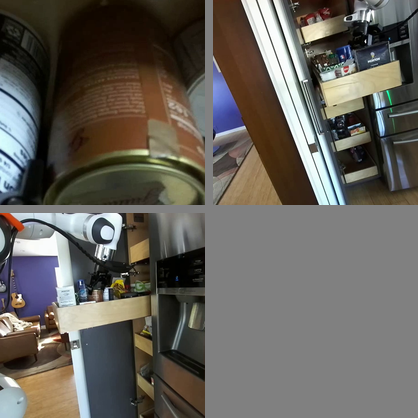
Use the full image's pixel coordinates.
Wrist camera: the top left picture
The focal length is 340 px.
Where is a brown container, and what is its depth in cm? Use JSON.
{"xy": [118, 92], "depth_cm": 15.0}
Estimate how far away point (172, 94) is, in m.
0.16
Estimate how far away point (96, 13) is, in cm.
20.5
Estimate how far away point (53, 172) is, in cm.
14.3
